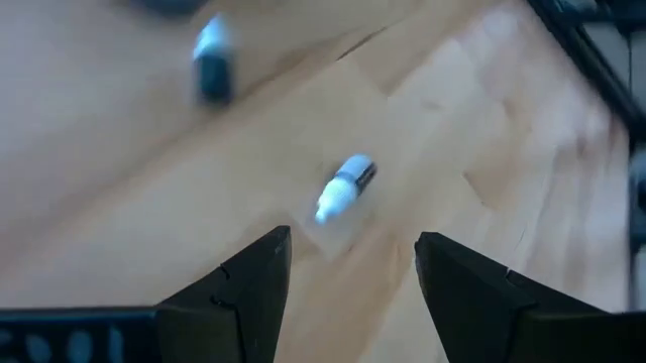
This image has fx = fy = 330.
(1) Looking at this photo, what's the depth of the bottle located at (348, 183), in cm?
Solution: Roughly 18.9 cm.
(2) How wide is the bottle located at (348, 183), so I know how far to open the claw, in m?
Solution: Somewhere near 0.018 m.
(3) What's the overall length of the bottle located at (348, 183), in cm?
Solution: Estimated 5.1 cm.
